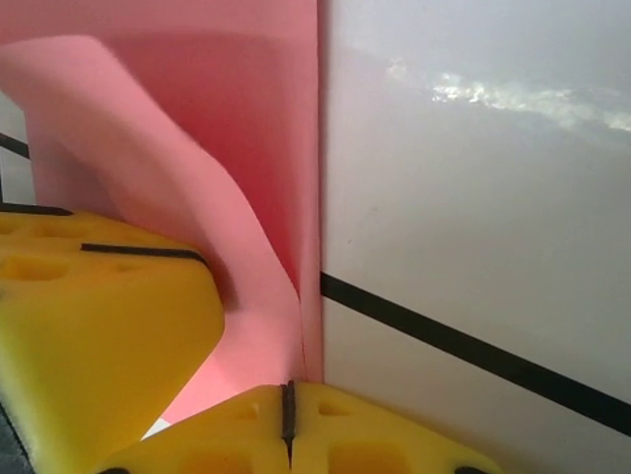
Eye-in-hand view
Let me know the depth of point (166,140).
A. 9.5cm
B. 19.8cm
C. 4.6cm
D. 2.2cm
A
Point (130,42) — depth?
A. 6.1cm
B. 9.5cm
B
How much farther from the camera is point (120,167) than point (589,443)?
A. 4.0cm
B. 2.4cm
A
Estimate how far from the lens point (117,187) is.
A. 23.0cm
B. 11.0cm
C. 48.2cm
B
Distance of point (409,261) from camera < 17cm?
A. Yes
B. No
A
